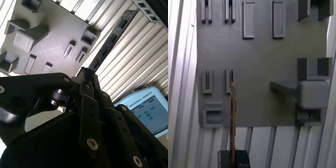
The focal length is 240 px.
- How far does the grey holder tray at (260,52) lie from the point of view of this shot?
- 38.9cm.
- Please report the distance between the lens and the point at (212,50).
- 37.6cm.
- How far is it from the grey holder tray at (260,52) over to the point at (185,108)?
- 15.1cm.
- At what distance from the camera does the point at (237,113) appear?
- 39.2cm.
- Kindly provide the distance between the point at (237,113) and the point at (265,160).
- 9.5cm.
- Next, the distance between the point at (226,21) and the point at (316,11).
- 14.5cm.
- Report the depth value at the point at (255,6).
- 38.1cm.
